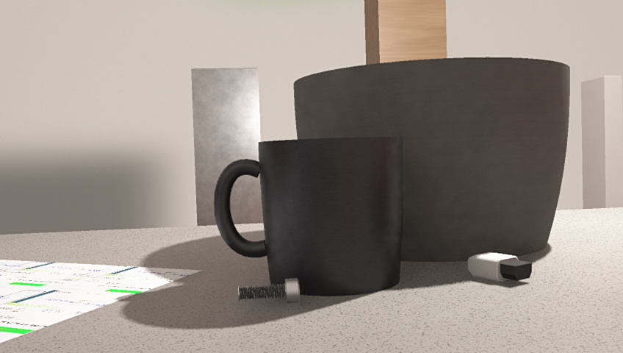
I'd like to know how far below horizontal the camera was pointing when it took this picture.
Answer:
2 degrees
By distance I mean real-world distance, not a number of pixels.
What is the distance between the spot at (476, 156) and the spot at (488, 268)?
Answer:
82 mm
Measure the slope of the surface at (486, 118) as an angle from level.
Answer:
86 degrees
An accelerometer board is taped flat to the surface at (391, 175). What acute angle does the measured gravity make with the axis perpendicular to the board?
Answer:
89 degrees
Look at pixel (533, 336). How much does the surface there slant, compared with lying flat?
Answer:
0 degrees
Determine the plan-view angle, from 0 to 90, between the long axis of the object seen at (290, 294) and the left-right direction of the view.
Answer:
7 degrees
